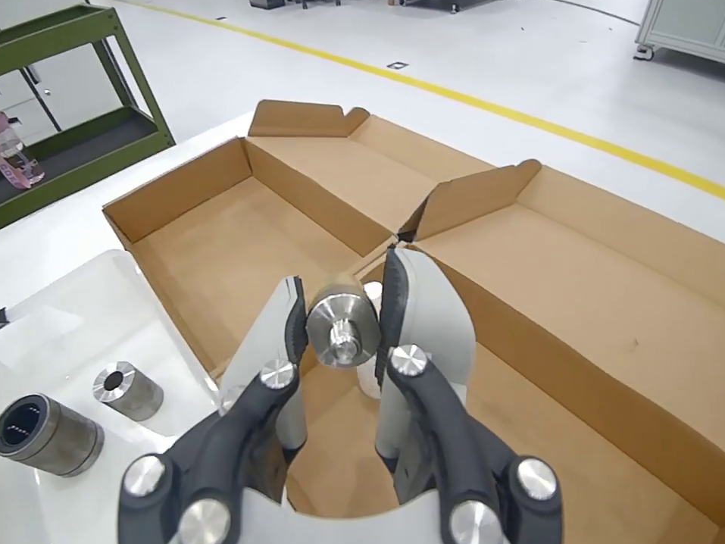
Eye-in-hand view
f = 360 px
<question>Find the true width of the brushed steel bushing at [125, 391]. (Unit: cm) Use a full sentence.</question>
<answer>The width of the brushed steel bushing at [125, 391] is 3.9 centimeters.</answer>
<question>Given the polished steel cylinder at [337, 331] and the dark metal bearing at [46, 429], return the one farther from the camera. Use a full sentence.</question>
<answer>Between the dark metal bearing at [46, 429] and the polished steel cylinder at [337, 331], the one that lies farther from the camera is the dark metal bearing.</answer>
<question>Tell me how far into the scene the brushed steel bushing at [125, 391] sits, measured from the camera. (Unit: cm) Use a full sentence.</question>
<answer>Measured from the camera, the brushed steel bushing at [125, 391] is 30.3 centimeters away.</answer>
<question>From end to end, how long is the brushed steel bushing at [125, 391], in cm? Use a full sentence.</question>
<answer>Lengthwise, the brushed steel bushing at [125, 391] comes in at around 5.9 centimeters.</answer>
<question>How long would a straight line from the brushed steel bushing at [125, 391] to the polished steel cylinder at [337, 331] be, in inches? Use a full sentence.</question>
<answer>The brushed steel bushing at [125, 391] and the polished steel cylinder at [337, 331] sit about 11.1 inches from each other.</answer>
